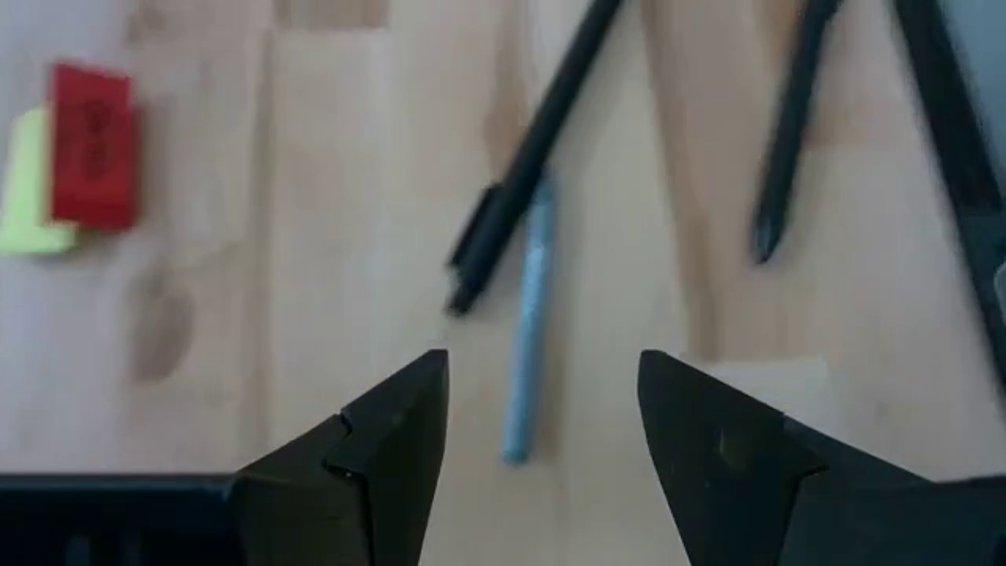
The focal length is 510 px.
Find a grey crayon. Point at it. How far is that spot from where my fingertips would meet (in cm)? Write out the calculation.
Where the fingertips would meet: pixel (554, 377), depth ≈ 11.0 cm
Grey crayon: pixel (527, 321), depth ≈ 15.2 cm
Forward = object depth - fingertip depth = 15.2 - 11.0 = 4.2 cm
Right of the fingertips ≈ -0.4 cm
Down from the fingertips ≈ -0.9 cm
Distance = sqrt(forward^2 + right^2 + down^2) = sqrt(4.2^2 + (-0.4)^2 + (-0.9)^2) = 4.3 cm
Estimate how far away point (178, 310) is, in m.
0.153
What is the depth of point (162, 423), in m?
0.145
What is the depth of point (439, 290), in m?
0.157
